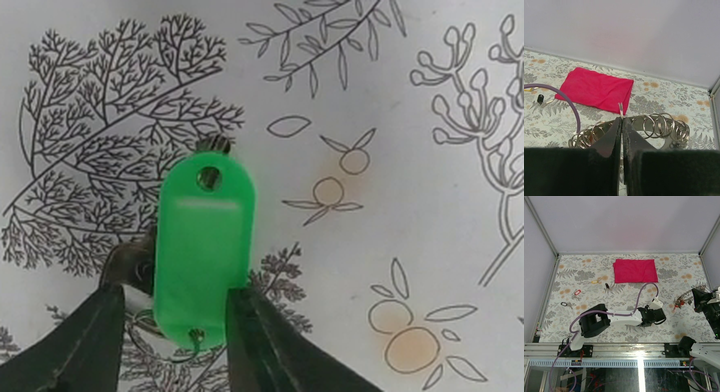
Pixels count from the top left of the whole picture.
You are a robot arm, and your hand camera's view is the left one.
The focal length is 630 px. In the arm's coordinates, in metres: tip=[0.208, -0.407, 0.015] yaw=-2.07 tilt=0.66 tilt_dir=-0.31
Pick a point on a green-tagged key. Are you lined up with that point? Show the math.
Green-tagged key: pixel (203, 245)
Spot straight below the gripper: (171, 302)
Offset right in the picture ~ 0.007 m
Offset up in the picture ~ 0.014 m
Picture right, in the arm's axes = (cos(yaw), sin(yaw)) = (cos(-2.07), sin(-2.07)) = (-0.479, -0.878)
Picture up, in the arm's axes = (-sin(yaw), cos(yaw)) = (0.878, -0.479)
Move = offset right * picture right + offset up * picture up = 0.007 * (-0.479, -0.878) + 0.014 * (0.878, -0.479) = (0.009, -0.013) m
Target = tip + move = (0.208, -0.407) + (0.009, -0.013) = (0.217, -0.420) m
Length of the move = sqrt(0.009**2 + (-0.013)**2) = 0.016 m
Lined up (within 0.02 m)? 0.016 < 0.02, so yes
